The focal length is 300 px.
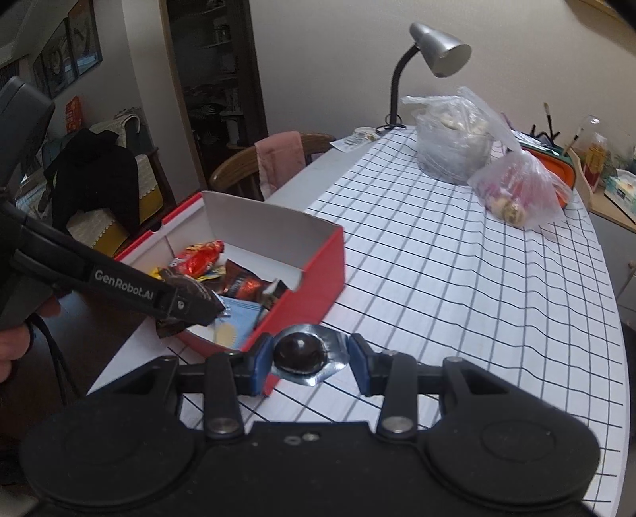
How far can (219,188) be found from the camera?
771 millimetres

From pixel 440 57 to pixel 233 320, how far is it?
0.734m

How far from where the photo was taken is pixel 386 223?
54.6cm

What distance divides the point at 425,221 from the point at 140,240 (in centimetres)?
50.7

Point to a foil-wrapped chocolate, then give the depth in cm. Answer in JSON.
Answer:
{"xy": [298, 350], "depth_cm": 13.7}

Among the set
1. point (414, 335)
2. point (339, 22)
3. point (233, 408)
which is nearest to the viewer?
point (233, 408)

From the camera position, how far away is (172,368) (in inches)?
3.21

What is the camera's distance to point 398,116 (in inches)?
35.59

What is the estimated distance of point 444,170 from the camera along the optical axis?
25.32 inches

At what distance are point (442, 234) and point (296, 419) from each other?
40.9 centimetres

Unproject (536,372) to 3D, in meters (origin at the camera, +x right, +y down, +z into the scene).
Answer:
(0.298, 0.135, 0.293)

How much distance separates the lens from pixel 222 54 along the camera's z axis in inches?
98.12

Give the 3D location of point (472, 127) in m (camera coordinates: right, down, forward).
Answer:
(0.374, -0.336, 0.560)

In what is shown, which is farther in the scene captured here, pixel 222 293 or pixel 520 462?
pixel 222 293

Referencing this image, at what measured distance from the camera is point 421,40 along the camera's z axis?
568 millimetres

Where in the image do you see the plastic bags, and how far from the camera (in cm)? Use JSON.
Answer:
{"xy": [457, 135], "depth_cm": 57.4}

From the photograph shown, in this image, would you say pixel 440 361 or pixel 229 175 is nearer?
pixel 440 361

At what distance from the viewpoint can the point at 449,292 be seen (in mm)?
412

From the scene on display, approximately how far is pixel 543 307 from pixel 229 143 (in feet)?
11.176
